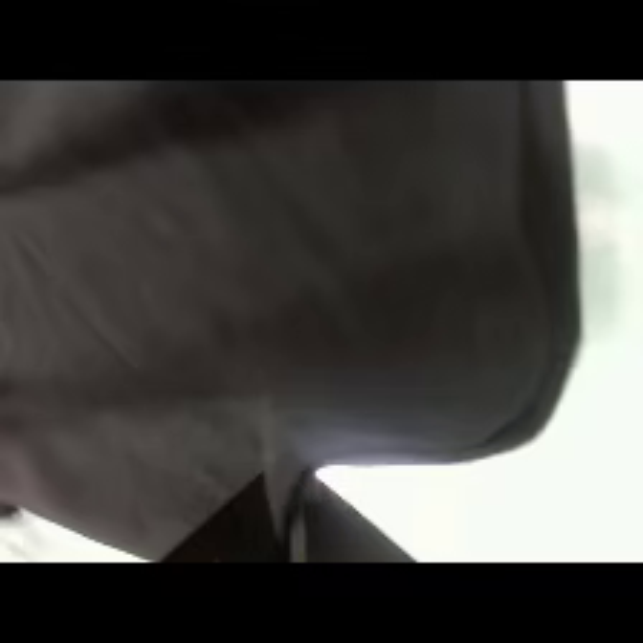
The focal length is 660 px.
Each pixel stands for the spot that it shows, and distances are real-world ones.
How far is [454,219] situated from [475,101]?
0.096 ft

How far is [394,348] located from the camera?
199 millimetres

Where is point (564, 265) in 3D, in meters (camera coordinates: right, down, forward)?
(0.071, -0.023, 0.164)

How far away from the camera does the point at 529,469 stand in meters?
0.19

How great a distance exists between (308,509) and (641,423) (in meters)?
0.09

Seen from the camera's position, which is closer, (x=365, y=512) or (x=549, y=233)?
(x=549, y=233)

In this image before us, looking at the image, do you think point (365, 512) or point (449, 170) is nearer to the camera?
point (449, 170)

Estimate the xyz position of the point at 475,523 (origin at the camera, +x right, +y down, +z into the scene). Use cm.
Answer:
(6.4, 5.5, 21.6)

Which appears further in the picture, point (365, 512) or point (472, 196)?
point (365, 512)

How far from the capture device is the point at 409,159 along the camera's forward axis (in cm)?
17.5

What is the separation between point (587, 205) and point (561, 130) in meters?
0.02

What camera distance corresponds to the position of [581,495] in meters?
0.18

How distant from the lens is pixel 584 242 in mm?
159

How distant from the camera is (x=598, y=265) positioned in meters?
0.16

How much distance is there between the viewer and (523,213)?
0.17 meters

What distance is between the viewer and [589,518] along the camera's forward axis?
18.6cm

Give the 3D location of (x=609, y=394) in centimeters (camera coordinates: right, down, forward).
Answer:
(8.5, 1.0, 16.9)

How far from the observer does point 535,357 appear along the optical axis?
0.18 meters

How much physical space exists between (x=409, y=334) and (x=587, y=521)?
0.238ft

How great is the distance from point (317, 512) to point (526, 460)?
0.07 m

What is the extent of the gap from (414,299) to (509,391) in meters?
0.04
